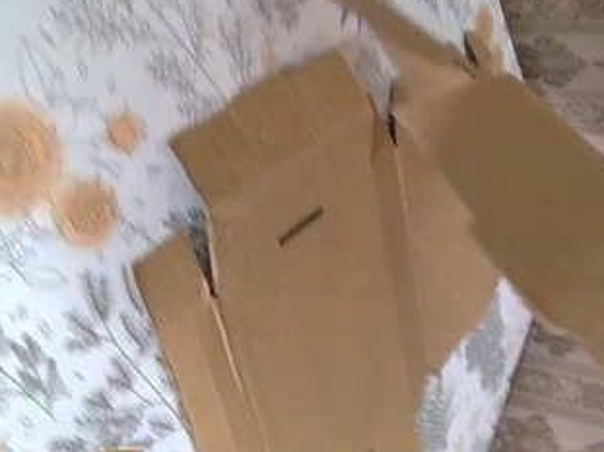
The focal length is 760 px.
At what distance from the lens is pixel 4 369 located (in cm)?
30.6

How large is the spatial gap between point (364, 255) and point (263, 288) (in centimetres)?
9.8

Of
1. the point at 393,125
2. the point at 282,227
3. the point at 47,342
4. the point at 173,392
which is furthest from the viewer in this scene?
the point at 393,125

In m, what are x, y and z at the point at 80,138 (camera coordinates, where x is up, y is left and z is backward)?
(0.035, 0.088, -0.318)

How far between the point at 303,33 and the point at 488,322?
1.296 feet

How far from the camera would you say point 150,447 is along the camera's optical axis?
37.5cm

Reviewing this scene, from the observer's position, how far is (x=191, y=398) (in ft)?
1.279

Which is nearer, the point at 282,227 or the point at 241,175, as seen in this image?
the point at 241,175

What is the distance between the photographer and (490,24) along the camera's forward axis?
0.628 metres

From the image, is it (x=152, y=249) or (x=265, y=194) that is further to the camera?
(x=265, y=194)

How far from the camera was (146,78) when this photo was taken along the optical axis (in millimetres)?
340

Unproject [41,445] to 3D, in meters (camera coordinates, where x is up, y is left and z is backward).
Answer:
(-0.089, 0.104, -0.325)

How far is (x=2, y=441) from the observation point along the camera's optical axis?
31.0cm

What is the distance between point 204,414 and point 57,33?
7.93 inches

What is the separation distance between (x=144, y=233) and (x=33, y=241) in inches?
2.20

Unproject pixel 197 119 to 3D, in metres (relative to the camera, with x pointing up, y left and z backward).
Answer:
(0.051, 0.049, -0.369)

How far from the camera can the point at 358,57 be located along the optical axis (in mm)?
473

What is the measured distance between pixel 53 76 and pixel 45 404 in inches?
5.18

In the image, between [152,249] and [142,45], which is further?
[152,249]

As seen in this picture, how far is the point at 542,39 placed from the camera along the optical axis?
26.63 inches

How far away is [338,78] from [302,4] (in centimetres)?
4.5

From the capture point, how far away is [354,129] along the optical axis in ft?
1.423

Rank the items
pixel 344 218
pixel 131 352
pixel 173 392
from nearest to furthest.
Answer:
pixel 131 352 < pixel 173 392 < pixel 344 218
